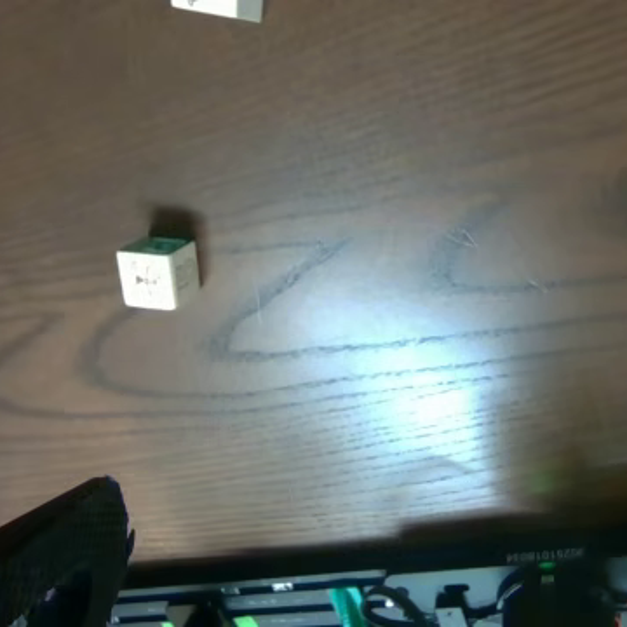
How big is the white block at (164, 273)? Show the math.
Real size: about 3.9 cm
Edges: (119, 273), (197, 273)
Size in pixels = 197 - 119 = 78 px
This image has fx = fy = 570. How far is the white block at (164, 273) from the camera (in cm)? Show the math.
Distance from the camera = focal length * real size / size in pixels = 570 * 3.9 / 78 = 28.5 cm
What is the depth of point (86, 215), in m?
0.317
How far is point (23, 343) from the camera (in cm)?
36.2
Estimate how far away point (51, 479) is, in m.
0.408
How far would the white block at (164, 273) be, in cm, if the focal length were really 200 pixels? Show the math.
Distance from the camera = focal length * real size / size in pixels = 200 * 3.9 / 78 = 10.0 cm
